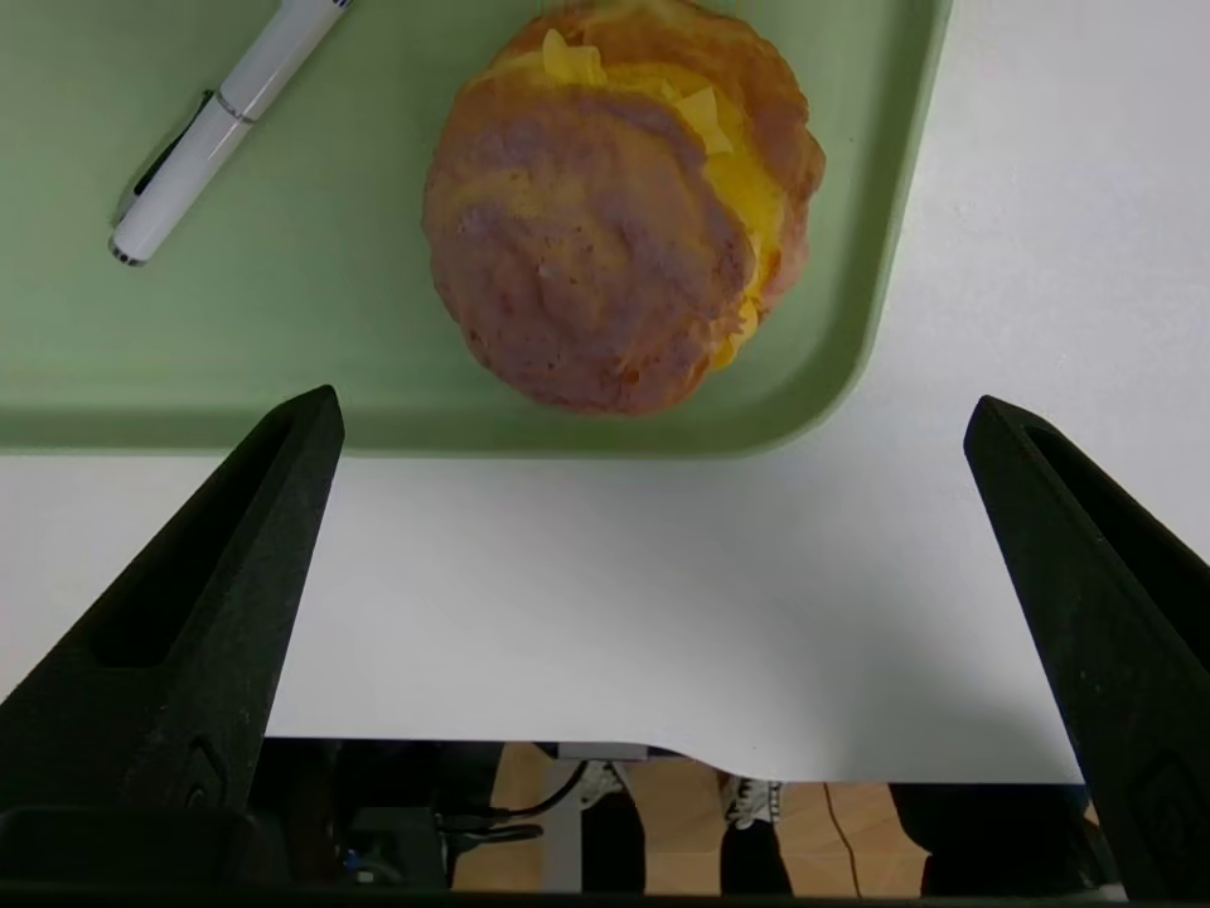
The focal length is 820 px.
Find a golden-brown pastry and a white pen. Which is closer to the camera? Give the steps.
Golden-brown pastry: at (628, 165), depth ≈ 13.0 cm
White pen: at (185, 165), depth ≈ 17.4 cm
Depths: 13.0 < 17.4
Closer: golden-brown pastry
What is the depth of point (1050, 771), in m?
0.312
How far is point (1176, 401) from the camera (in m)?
0.216
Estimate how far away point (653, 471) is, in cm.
23.0
